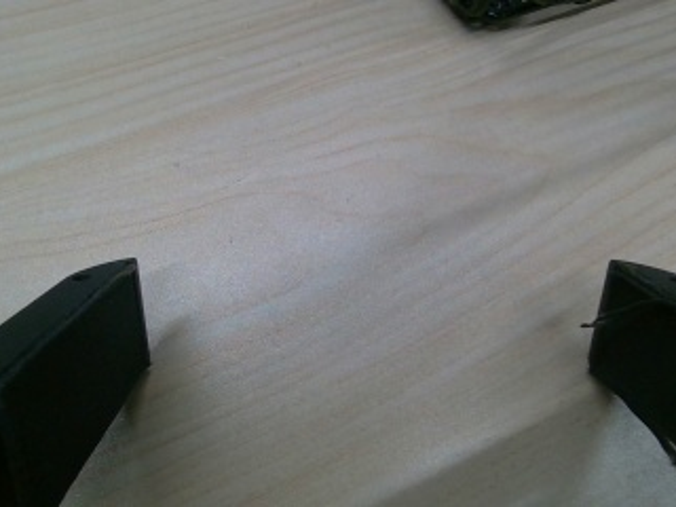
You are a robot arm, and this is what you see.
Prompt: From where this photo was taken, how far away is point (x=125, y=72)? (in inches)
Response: 5.3 inches

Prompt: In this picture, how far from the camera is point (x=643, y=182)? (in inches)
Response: 4.7 inches

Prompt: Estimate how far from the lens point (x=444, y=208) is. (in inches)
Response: 4.5 inches

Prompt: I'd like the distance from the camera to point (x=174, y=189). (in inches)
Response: 4.6 inches

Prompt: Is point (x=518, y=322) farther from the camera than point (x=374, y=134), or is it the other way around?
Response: point (x=374, y=134)

